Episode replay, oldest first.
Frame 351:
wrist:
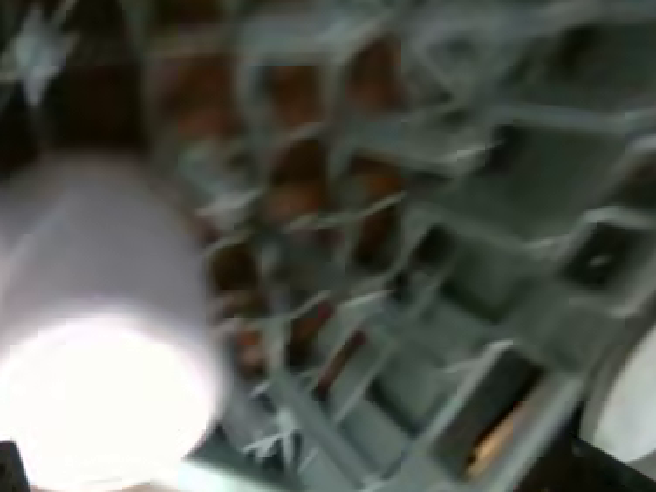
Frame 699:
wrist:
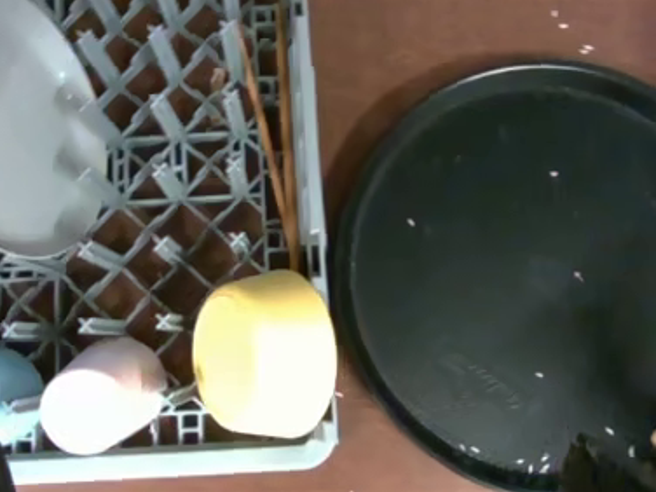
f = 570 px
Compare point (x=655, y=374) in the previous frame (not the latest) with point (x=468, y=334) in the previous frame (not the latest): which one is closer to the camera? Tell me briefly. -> Looks like point (x=468, y=334) in the previous frame (not the latest).
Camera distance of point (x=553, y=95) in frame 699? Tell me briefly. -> It's about 51.8 cm away.
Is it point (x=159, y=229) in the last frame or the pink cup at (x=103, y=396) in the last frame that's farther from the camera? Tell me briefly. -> Point (x=159, y=229) in the last frame is deeper.
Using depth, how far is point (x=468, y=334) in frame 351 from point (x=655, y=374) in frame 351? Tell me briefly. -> Around 25.7 cm.
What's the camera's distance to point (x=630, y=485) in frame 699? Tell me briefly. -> It's roughly 7.8 cm from the lens.
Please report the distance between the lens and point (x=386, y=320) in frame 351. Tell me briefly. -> I'd say 26.9 cm.
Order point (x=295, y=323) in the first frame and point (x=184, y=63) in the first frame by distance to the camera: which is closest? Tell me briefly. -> Point (x=184, y=63) in the first frame.
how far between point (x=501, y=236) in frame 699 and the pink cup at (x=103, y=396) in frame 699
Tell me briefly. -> Looks like 34.2 cm.
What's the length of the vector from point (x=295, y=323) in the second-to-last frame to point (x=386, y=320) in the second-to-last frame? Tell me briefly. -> That's roughly 4.5 cm.
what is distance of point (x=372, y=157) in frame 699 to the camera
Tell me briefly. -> About 49.9 cm from the camera.
